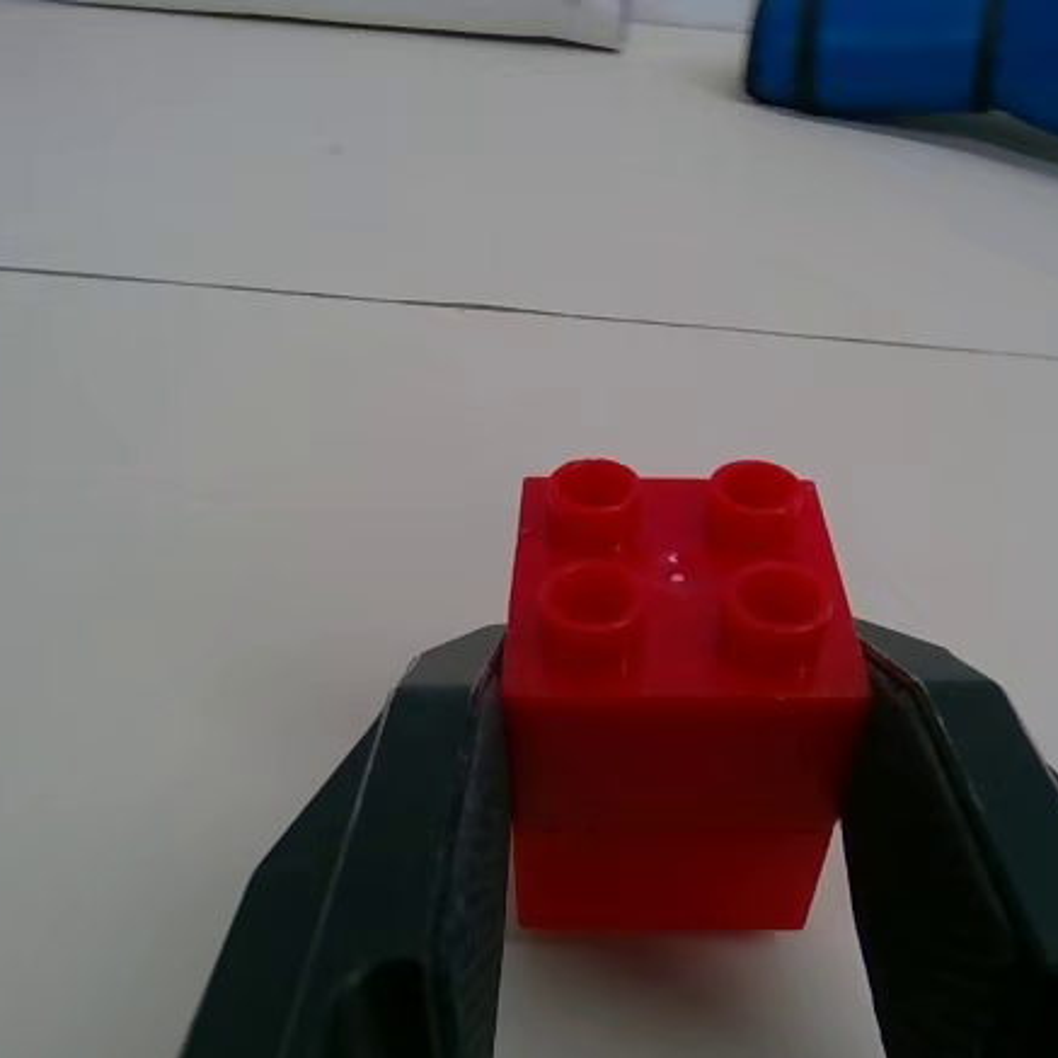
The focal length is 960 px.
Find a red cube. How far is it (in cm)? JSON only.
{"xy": [679, 703], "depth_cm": 7.6}
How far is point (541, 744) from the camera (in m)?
0.079
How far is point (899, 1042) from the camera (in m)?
0.071
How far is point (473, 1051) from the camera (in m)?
0.065
